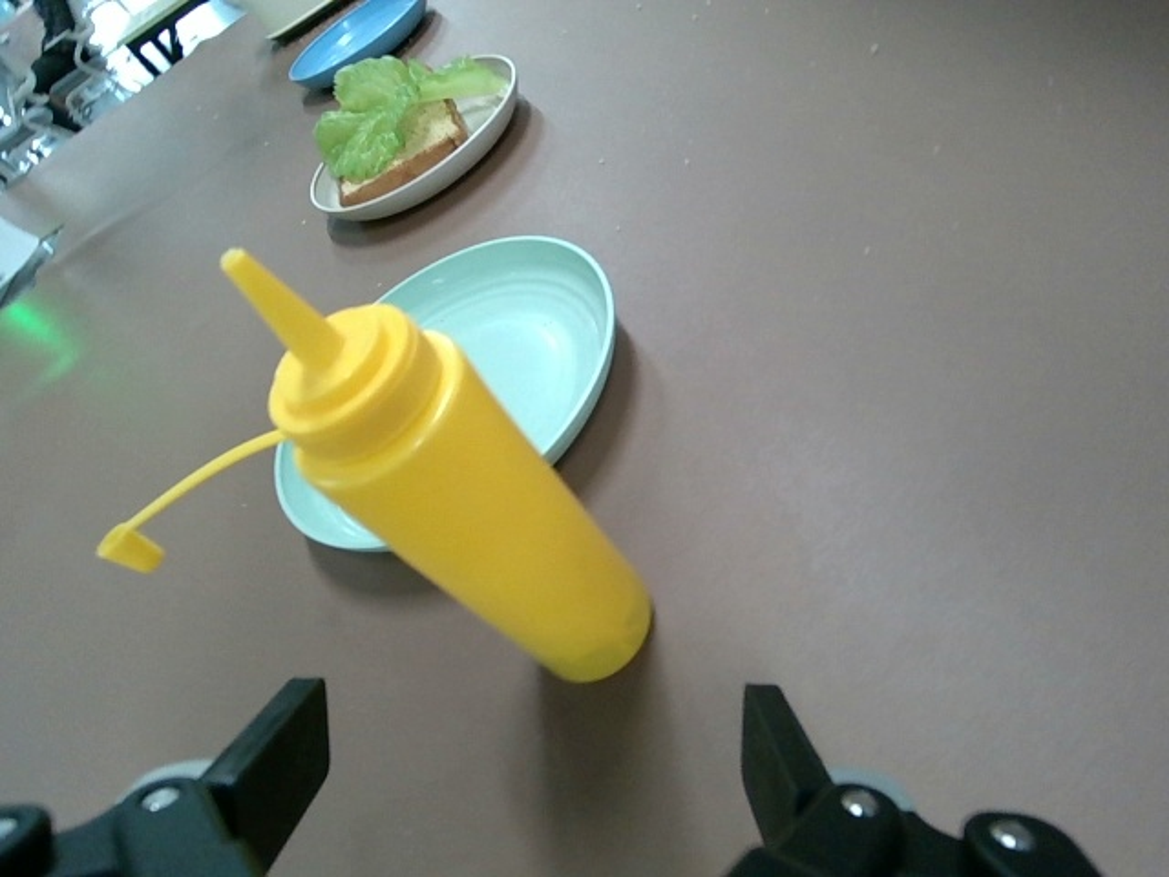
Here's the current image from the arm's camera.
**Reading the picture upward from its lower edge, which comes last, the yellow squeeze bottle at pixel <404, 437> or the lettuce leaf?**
The lettuce leaf.

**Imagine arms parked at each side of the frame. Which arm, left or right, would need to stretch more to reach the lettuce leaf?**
Right.

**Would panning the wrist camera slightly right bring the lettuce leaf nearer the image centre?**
No.

